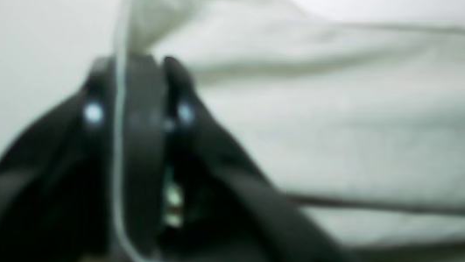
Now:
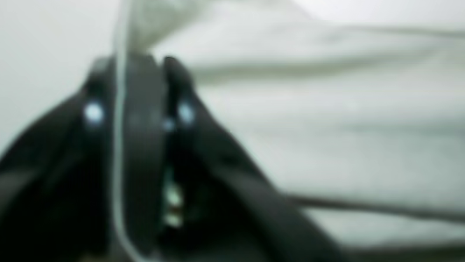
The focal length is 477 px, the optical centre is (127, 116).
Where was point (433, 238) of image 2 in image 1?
[430, 233]
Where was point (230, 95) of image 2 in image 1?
[227, 94]
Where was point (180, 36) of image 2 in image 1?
[178, 36]
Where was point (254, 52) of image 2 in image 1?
[249, 49]
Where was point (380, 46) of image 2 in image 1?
[375, 42]
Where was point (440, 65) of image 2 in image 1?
[435, 59]
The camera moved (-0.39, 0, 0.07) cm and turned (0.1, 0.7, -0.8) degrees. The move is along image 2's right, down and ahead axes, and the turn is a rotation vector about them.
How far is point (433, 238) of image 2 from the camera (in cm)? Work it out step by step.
Match in image 1: (430, 233)
Lens distortion: small
Without the rotation = (430, 233) rotated by (-0.1, -0.7, 0.8) degrees = (420, 237)
Shift in x = 420 - 433 = -13 px
Pixels from centre = 420 - 127 = 293 px
Depth = (focal length × move right - pixels from centre × move ahead) / shift = (477 × (-0.39) - 293 × 0.07) / (-13) = (-186.03 - 20.51) / (-13) = -206.54 / (-13) = 15.9 cm
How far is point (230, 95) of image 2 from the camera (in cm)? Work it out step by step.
Match in image 1: (227, 94)
Lens distortion: small
Without the rotation = (227, 94) rotated by (-0.1, -0.7, 0.8) degrees = (221, 96)
Shift in x = 221 - 230 = -9 px, too small to triangulate
Depth ≈ 18.1 cm
